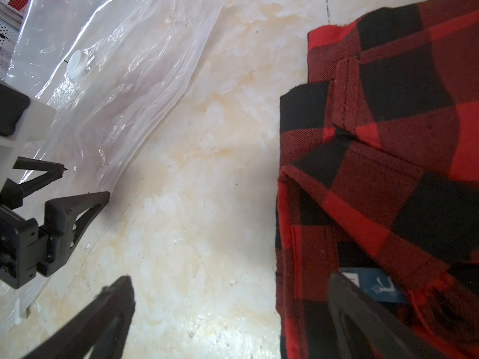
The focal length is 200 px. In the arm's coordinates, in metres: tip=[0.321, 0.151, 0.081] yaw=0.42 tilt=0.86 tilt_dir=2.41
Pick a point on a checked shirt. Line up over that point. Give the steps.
Checked shirt: at (405, 155)
Going straight down, the gripper lands at: (268, 273)
Offset right in the picture ≈ 0.090 m
Offset up in the picture ≈ 0.065 m
Picture right, in the arm's axes = (cos(yaw), sin(yaw)) = (cos(0.42), sin(0.42)) = (0.913, 0.408)
Picture up, in the arm's axes = (-sin(yaw), cos(yaw)) = (-0.408, 0.913)
Move = offset right × picture right + offset up × picture up = 0.090 × (0.913, 0.408) + 0.065 × (-0.408, 0.913) = (0.056, 0.096) m
Goal = tip + move = (0.321, 0.151) + (0.056, 0.096) = (0.377, 0.247) m
Length of the move = √(0.056² + 0.096²) = 0.111 m
Lined up to begin with (within 0.02 m)? 0.111 ≥ 0.02, so no
